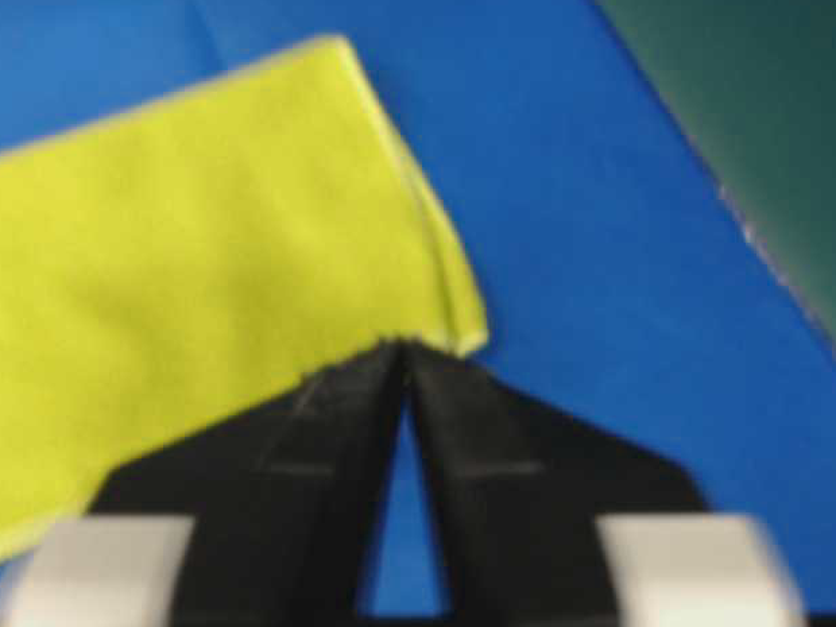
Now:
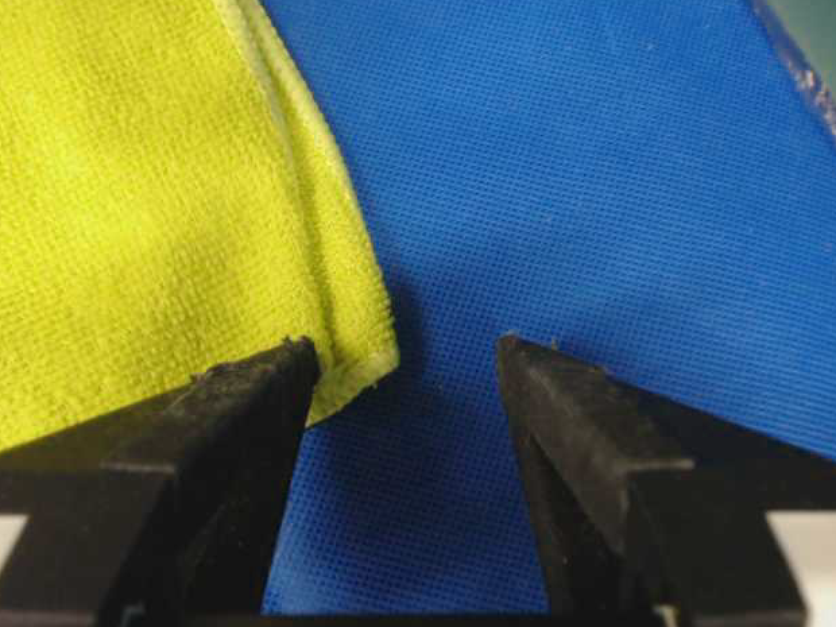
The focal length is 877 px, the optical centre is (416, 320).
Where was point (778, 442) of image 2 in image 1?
on the gripper
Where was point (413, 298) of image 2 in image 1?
[500, 310]
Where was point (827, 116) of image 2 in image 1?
[737, 216]
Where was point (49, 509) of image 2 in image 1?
on the gripper
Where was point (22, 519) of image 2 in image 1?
on the gripper
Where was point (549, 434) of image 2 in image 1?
on the gripper
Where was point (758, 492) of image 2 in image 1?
on the gripper
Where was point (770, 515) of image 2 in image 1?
on the gripper
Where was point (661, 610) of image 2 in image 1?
on the gripper
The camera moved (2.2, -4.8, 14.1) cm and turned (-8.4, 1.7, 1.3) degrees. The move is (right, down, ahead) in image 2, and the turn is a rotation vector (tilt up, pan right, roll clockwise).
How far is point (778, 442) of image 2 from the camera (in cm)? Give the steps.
In image 1: it moves with the camera, so can't triangulate
Depth: about 9.2 cm
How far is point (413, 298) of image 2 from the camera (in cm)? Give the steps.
In image 1: (500, 310)
Lens distortion: small
With the camera's turn undone = (500, 310) rotated by (8.4, -1.7, -1.3) degrees = (473, 179)
Shift in y = 179 - 298 = -119 px
Pixels from centre = 179 - 320 = -141 px
Depth = (focal length * move down - pixels from centre * move ahead) / shift = (877 * (-4.8) - (-141) * 14.1) / (-119) = (-4209.6 - (-1988.1)) / (-119) = -2221.5 / (-119) = 18.7 cm
